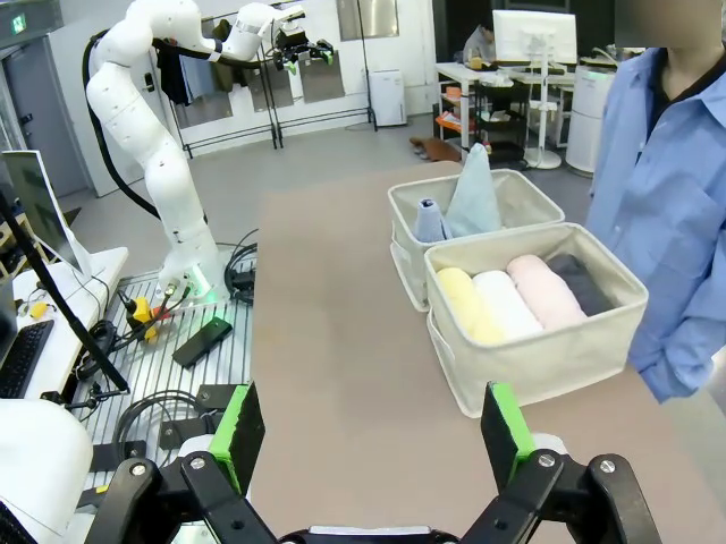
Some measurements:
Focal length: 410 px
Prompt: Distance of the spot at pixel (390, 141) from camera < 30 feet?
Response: Yes

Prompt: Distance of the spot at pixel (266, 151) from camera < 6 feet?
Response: No

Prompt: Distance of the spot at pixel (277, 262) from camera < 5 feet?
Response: Yes

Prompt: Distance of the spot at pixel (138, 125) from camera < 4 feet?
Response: Yes

